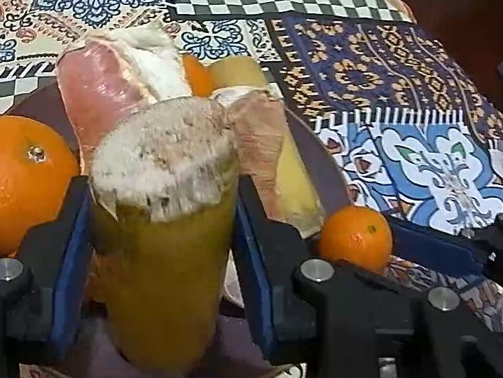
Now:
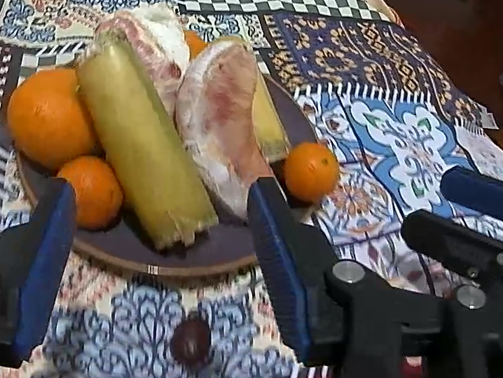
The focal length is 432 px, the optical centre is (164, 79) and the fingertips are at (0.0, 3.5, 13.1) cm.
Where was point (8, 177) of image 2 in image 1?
out of view
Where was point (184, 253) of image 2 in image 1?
[183, 369]
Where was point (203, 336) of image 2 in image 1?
out of view
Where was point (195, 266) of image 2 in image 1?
out of view
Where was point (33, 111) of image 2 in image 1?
out of view
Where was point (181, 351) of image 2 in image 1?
out of view
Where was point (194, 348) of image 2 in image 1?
out of view
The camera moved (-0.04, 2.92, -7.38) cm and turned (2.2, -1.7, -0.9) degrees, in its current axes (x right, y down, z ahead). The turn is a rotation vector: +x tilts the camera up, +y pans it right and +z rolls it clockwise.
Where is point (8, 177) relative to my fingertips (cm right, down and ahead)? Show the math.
Same point in image 1: out of view, so can't triangulate
Depth ≈ 23.8 cm
Right of the camera ≈ -9.2 cm
Down from the camera ≈ 5.8 cm
From the fingertips = (right, down, depth) − fingertips = (-9.2, 5.8, 23.8) − (0.0, 3.5, 13.1) = (-9.2, 2.3, 10.7) cm
Would closing now pinch that exact spot? no
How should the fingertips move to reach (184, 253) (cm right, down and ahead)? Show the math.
Same point in image 1: (183, 369)
Lens distortion: too large to triangulate
Depth ≈ 21.0 cm
Right of the camera ≈ 1.0 cm
Down from the camera ≈ 9.0 cm
From the fingertips = (right, down, depth) − fingertips = (1.0, 9.0, 21.0) − (0.0, 3.5, 13.1) = (1.0, 5.5, 7.9) cm
Would closing now pinch that exact spot? no
